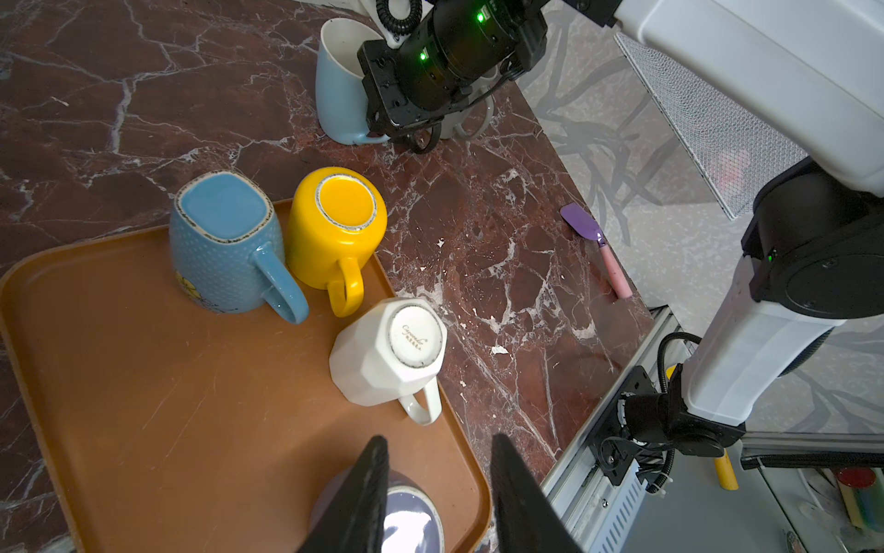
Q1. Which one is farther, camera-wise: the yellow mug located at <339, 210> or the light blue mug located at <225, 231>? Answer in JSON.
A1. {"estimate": "yellow mug"}

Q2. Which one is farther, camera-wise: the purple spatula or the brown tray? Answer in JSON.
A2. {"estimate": "purple spatula"}

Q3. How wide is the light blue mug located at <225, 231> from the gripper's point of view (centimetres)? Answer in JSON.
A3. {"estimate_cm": 8}

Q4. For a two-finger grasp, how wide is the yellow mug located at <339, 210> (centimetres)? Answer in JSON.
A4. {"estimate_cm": 7}

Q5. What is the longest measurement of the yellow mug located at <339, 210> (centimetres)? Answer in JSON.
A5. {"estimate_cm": 11}

